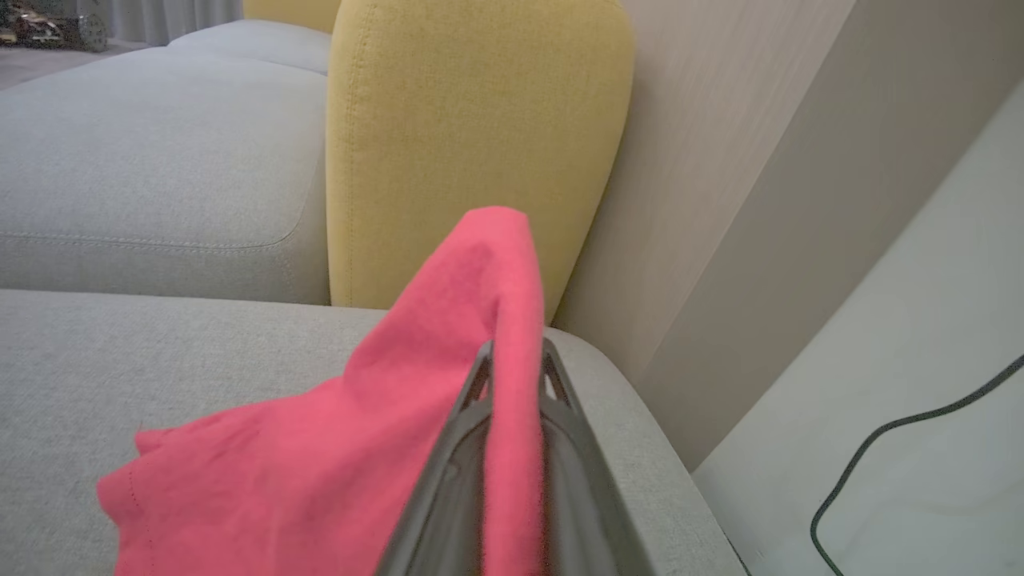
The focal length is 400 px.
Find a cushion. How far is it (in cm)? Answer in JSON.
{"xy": [471, 120], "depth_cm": 36.9}
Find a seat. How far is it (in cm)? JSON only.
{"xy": [120, 361], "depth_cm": 24.1}
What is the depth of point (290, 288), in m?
0.490
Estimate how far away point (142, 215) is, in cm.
41.8
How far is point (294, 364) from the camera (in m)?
0.277
